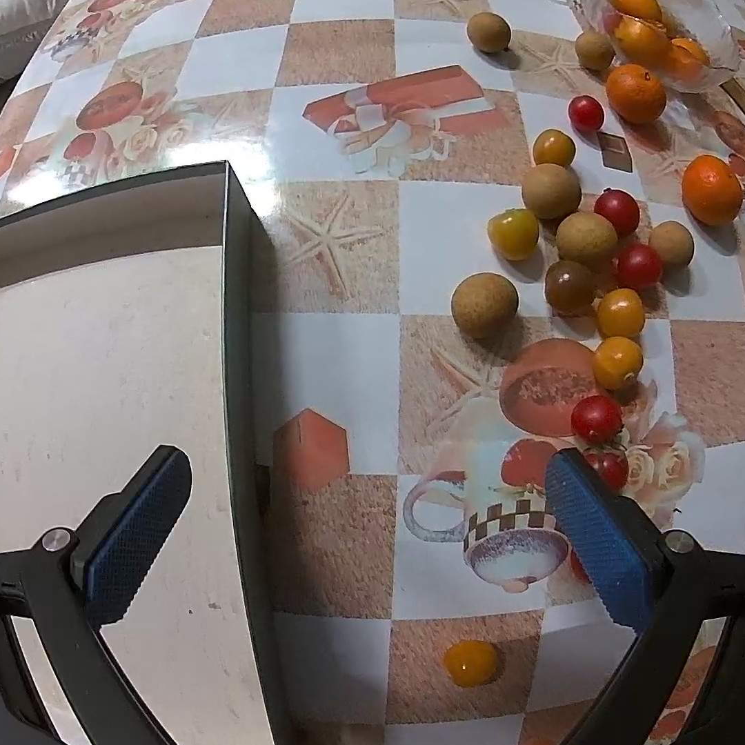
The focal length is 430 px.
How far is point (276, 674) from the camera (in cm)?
12.7
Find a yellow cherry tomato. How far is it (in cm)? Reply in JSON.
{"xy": [620, 312], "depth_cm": 15.4}
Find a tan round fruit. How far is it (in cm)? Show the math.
Pixel: (485, 299)
Endpoints: (458, 328), (507, 279)
Size in pixels = √((507 - 458)² + (328 - 279)²) = 69 px
Actual size ≈ 2.6 cm
Depth = focal length · actual size / size in pixels = 430 · 2.6 / 69 = 16.2 cm
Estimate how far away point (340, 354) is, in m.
0.170
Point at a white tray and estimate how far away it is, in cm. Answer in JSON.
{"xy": [87, 327], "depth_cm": 17.3}
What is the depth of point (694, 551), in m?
0.055
